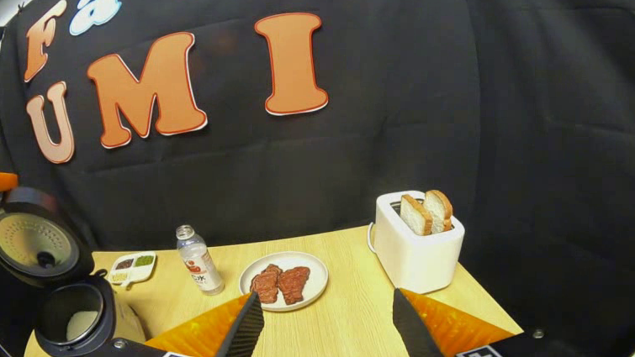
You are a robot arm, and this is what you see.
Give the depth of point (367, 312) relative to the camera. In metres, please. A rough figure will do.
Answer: 0.44 metres
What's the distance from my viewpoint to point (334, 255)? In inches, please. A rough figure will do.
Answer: 25 inches
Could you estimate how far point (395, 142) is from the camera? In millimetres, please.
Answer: 755 millimetres
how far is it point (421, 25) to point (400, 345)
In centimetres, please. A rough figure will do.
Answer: 88 centimetres
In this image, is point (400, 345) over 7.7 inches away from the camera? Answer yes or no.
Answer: yes
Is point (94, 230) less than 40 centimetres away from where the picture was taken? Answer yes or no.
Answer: no
